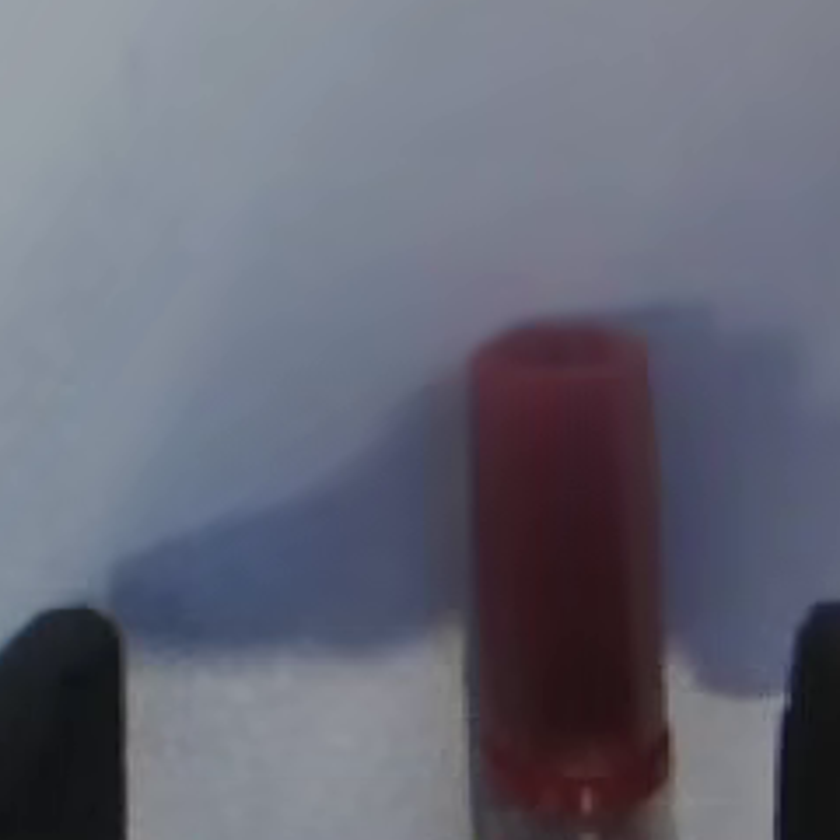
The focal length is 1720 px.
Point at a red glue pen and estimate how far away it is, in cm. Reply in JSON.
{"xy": [568, 635], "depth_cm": 11.9}
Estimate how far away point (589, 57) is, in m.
0.118
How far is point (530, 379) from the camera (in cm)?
11.7
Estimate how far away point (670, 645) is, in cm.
13.0
